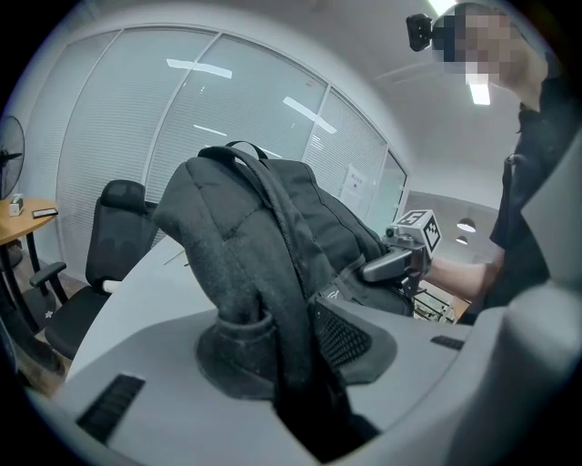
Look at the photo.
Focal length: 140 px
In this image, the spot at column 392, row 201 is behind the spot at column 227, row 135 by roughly 112 cm.
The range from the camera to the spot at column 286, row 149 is 99 cm.
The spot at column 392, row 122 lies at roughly 139 cm from the camera.
